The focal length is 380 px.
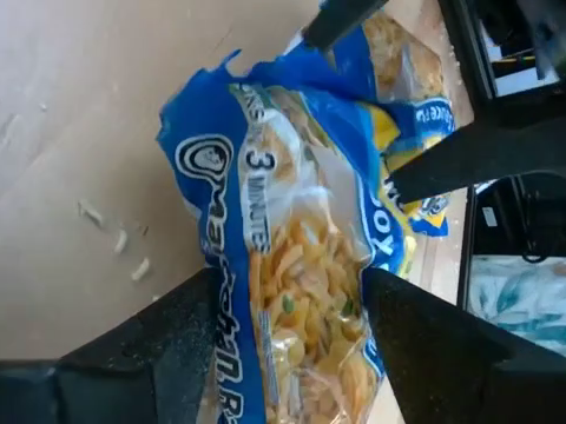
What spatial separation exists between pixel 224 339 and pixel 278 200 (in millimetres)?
38

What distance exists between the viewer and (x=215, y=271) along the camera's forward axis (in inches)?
3.97

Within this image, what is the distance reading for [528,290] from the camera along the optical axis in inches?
86.86

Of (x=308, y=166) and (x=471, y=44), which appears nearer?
(x=308, y=166)

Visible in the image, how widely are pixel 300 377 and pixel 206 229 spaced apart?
0.045 metres

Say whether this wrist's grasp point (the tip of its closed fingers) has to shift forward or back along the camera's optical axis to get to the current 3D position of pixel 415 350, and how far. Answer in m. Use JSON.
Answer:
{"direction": "back", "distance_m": 0.029}

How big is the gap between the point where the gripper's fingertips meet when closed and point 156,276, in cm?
4.0

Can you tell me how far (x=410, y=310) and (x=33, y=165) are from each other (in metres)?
0.093

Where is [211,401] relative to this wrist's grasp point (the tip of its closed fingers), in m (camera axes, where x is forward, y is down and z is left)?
(0.012, 0.041, 0.025)

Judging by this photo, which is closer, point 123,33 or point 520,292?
point 123,33

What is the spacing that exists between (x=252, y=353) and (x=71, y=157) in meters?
0.068

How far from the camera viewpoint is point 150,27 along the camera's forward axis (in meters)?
0.119

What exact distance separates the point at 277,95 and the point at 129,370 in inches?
3.18

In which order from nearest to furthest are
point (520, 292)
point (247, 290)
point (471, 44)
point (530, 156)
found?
1. point (247, 290)
2. point (530, 156)
3. point (471, 44)
4. point (520, 292)

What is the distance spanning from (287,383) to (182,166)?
0.207 ft

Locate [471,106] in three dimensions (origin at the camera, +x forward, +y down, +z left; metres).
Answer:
(0.502, -0.134, -0.238)

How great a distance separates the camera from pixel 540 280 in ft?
7.193

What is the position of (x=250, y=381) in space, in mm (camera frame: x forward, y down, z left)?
(94, 42, 8)

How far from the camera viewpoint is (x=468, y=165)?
5.10 inches

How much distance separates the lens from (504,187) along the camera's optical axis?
58.1 centimetres

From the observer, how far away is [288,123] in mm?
104

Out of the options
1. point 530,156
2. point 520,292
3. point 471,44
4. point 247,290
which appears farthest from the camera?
point 520,292

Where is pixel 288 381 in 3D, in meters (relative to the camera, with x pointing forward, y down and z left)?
(0.095, 0.042, -0.001)

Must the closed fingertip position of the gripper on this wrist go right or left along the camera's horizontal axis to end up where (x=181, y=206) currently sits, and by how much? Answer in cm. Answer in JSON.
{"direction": "left", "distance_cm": 3.5}

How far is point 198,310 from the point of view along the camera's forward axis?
8.0 centimetres

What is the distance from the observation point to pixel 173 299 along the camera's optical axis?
81mm
